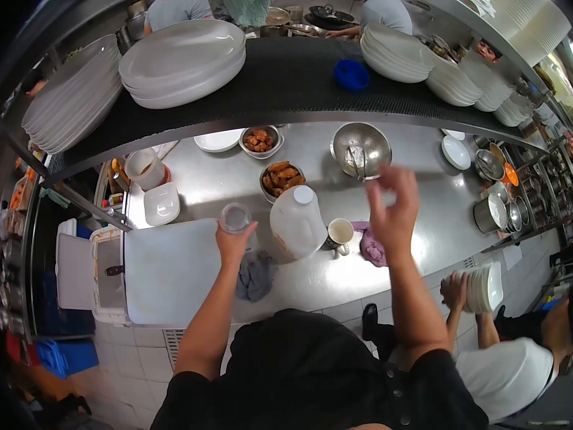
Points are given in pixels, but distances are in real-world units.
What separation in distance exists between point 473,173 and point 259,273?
1.389 metres

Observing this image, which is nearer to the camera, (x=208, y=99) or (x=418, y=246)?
(x=208, y=99)

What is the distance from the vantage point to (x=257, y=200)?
0.847 m

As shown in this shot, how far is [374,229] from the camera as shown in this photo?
0.998ft

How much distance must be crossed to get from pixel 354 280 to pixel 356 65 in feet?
2.148

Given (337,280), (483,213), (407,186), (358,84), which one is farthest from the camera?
(483,213)

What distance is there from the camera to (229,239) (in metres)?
0.526

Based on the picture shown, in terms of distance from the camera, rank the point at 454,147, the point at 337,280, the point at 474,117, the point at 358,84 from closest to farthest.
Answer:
1. the point at 358,84
2. the point at 474,117
3. the point at 337,280
4. the point at 454,147

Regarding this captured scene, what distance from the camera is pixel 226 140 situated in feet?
2.742

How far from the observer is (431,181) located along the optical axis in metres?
0.928

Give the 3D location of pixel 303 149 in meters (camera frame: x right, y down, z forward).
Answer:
(0.074, -0.294, 0.966)

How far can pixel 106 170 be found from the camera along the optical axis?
0.999 metres

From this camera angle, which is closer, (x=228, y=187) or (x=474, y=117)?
(x=474, y=117)

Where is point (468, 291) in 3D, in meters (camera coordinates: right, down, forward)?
(0.588, 0.251, 0.504)

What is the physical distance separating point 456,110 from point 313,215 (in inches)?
18.43

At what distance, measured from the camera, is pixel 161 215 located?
0.715 metres

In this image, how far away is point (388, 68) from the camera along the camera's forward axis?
1.066ft

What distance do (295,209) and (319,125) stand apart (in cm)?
69.6

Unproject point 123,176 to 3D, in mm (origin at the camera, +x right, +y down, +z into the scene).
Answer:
(-683, -162, 719)

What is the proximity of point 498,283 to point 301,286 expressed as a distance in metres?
0.733

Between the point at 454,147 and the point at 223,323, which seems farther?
the point at 454,147

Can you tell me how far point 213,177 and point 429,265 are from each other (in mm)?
948

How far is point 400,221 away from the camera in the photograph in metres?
0.286
